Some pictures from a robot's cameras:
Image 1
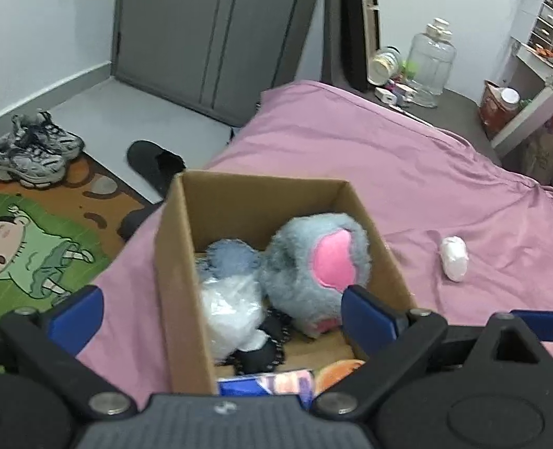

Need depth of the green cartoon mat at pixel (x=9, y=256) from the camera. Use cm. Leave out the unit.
77.4
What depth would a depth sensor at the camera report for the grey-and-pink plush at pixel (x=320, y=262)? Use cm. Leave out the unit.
29.6
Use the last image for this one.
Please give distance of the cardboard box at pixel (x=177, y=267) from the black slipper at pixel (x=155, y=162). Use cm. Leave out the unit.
87.4
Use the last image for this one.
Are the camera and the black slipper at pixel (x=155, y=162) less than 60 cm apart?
no
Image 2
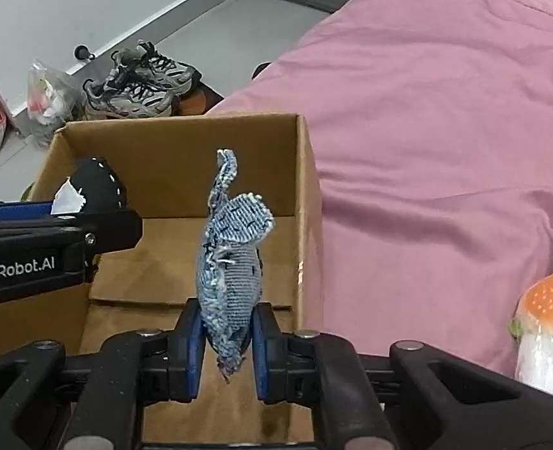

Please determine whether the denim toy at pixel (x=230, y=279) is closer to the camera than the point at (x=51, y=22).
yes
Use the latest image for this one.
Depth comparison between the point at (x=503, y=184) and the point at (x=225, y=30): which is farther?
point at (x=225, y=30)
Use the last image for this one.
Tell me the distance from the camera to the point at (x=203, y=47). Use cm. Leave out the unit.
136.5
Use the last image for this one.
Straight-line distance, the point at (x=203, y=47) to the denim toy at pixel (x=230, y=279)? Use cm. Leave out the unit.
137.1
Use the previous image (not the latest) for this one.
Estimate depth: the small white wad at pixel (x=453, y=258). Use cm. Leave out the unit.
42.1
